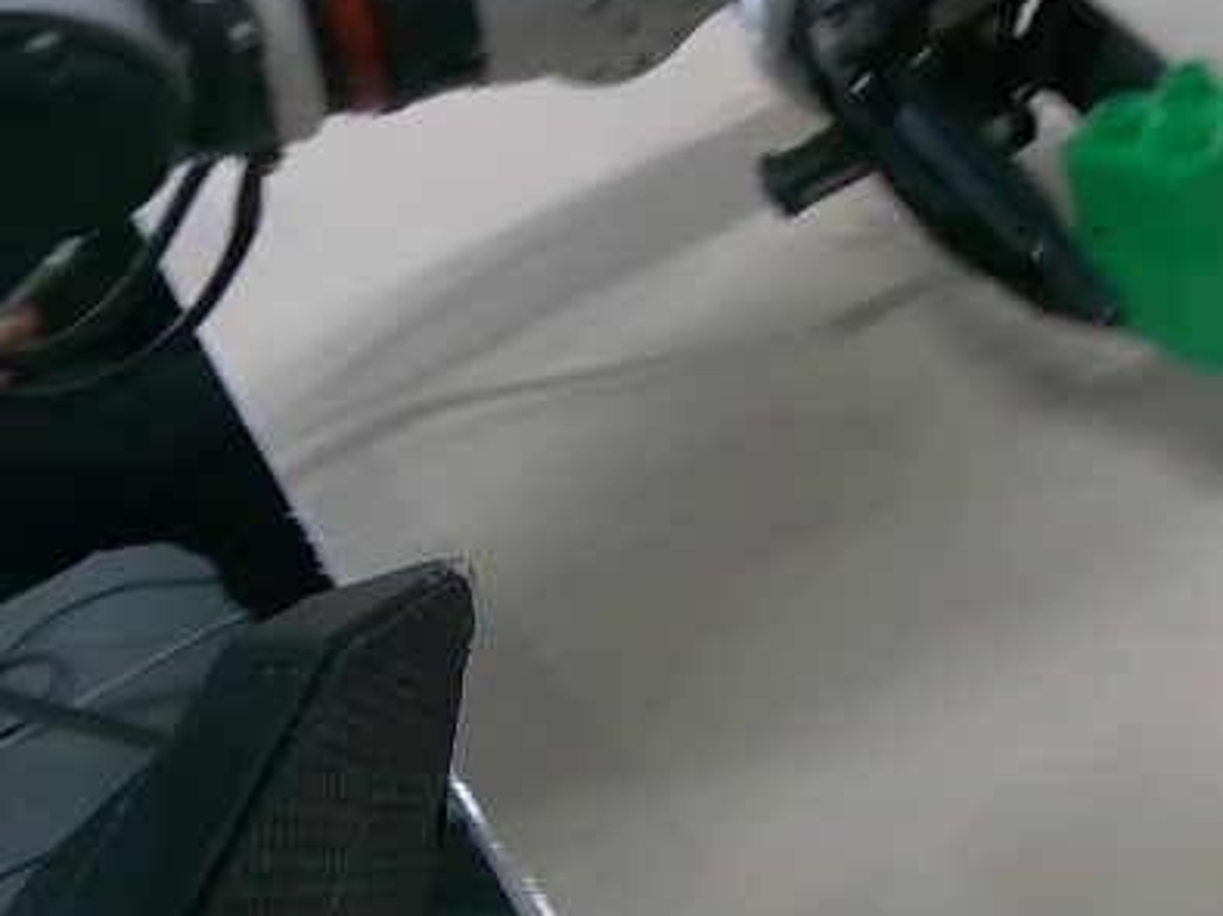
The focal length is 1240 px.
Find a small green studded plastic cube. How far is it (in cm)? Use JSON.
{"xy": [1199, 172], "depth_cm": 20.2}
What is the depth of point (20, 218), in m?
0.233
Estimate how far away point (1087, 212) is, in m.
0.229
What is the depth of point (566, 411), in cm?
31.8
